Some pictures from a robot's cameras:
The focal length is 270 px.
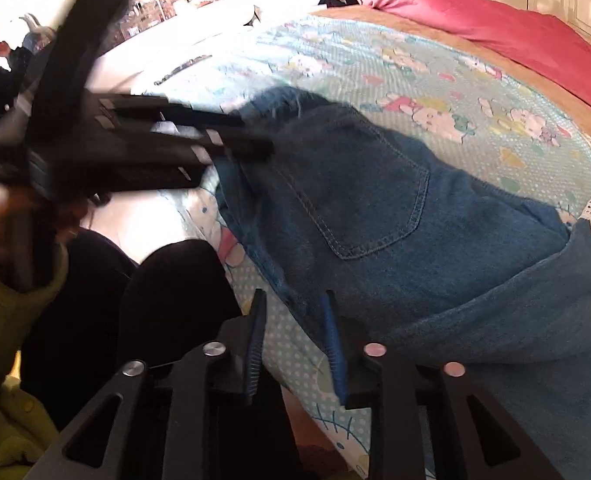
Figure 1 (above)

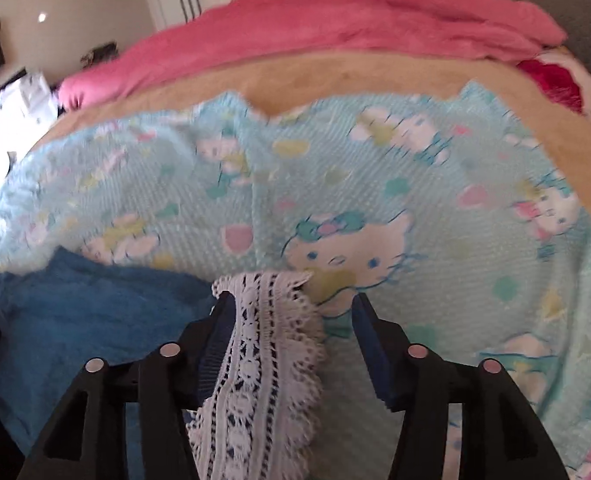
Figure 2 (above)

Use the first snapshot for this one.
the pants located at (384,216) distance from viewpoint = 17 centimeters
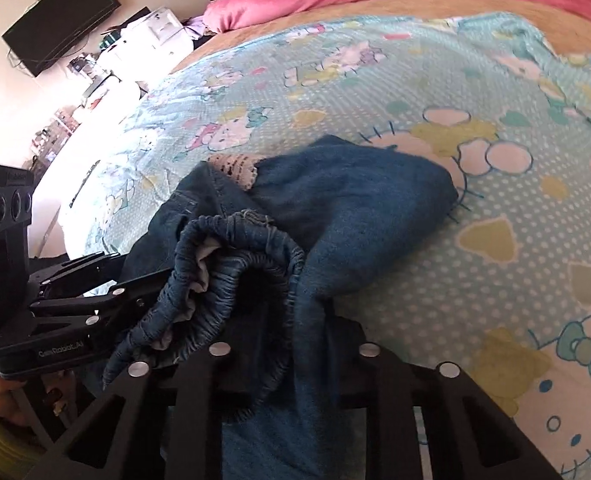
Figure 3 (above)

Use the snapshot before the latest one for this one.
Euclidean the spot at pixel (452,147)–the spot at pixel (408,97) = 13 centimeters
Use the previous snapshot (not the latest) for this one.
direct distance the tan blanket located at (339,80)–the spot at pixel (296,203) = 30 centimeters
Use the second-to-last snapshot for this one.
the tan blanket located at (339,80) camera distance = 39 centimeters
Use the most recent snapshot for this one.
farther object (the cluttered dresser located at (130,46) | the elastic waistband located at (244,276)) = The cluttered dresser
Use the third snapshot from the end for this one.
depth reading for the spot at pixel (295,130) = 20 centimeters
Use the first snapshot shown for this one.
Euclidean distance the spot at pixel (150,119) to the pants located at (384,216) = 18 centimeters
